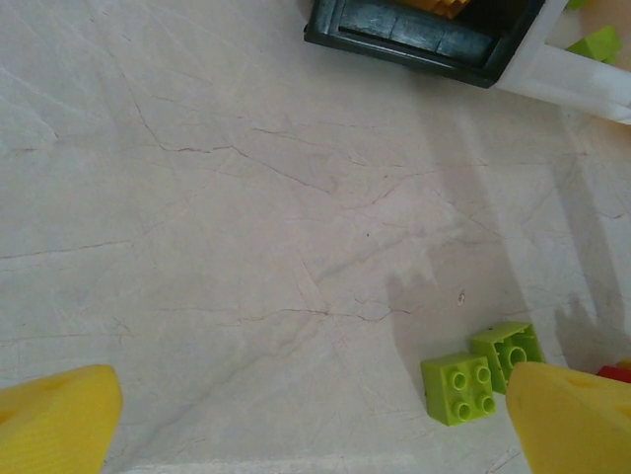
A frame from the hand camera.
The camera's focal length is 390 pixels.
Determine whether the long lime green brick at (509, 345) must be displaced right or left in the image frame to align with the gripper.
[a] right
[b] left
[b]
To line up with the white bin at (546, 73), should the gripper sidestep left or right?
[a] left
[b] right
[b]
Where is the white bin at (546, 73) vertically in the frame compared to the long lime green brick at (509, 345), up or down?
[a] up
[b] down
[a]
